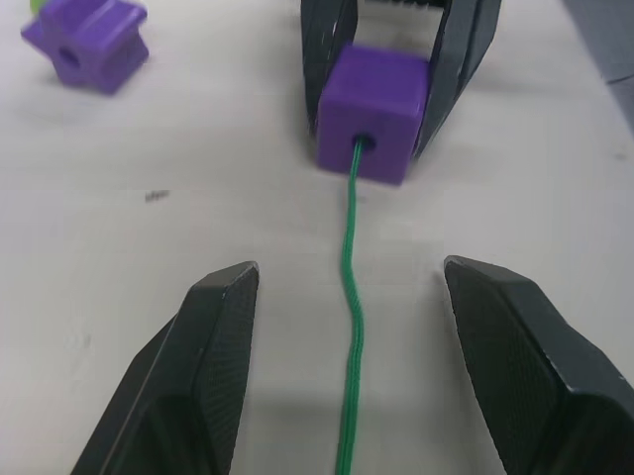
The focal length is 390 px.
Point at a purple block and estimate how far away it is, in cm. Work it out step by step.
Pixel: (374, 91)
Opposite edges: (320, 101), (420, 123)
Size in the image = √((420 − 320)² + (123 − 101)²) = 102 px
Actual size ≈ 2.8 cm
Depth = focal length × actual size ÷ size in the image = 390 × 2.8 ÷ 102 = 10.7 cm
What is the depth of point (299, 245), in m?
0.110
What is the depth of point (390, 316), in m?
0.099
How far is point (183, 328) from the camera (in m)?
0.064
